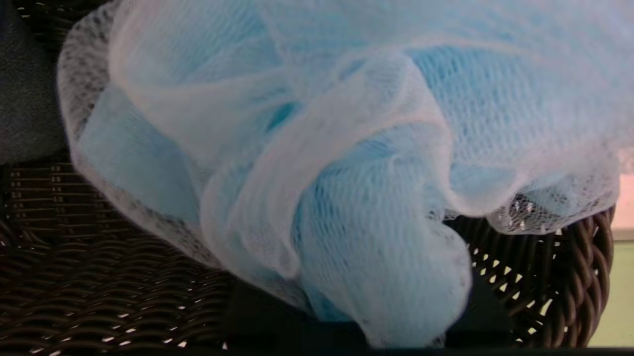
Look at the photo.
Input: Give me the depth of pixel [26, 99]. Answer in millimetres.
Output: Approximately 131 mm.
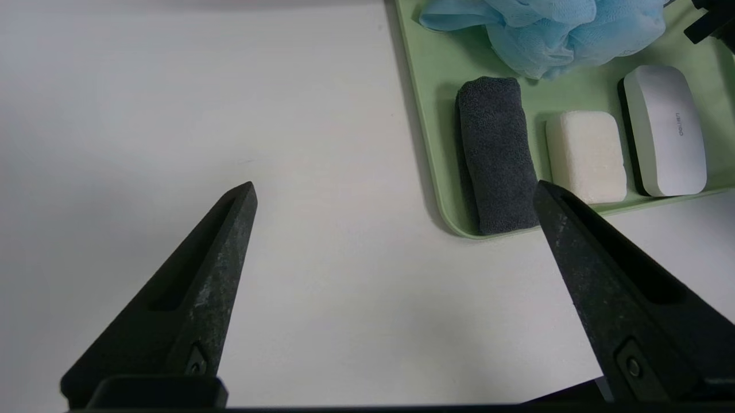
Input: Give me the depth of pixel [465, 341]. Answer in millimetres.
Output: Approximately 308 mm.
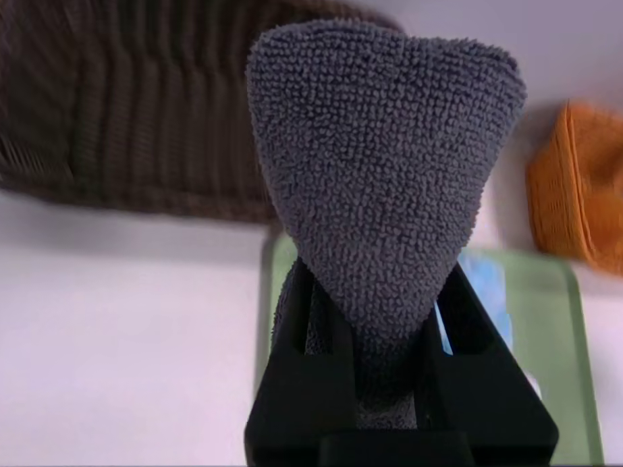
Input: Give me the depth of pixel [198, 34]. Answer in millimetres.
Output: Approximately 365 mm.
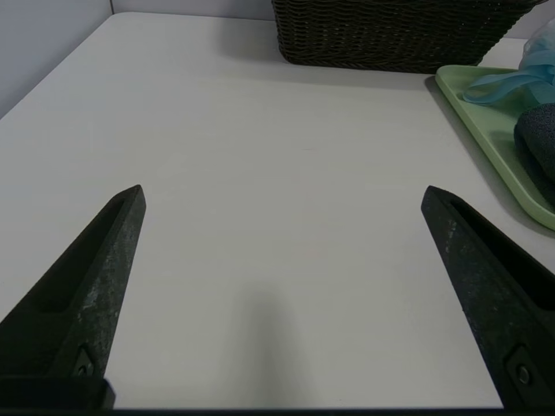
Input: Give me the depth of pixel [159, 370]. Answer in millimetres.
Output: Approximately 176 mm.
